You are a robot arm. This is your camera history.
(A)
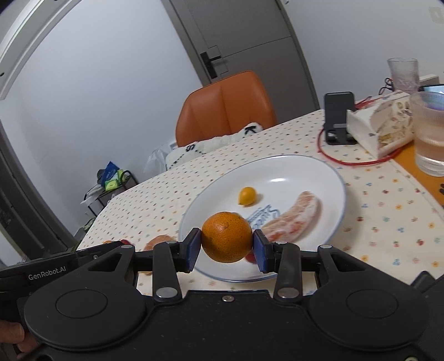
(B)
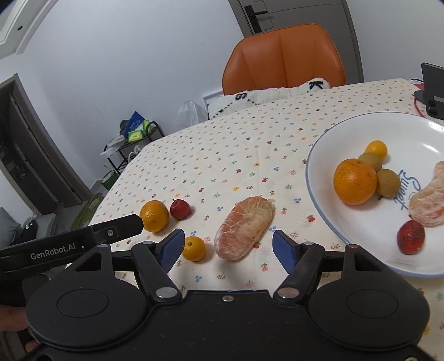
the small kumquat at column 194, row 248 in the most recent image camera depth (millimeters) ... 185
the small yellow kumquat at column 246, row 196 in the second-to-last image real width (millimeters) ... 27
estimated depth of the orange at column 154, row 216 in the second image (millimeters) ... 231
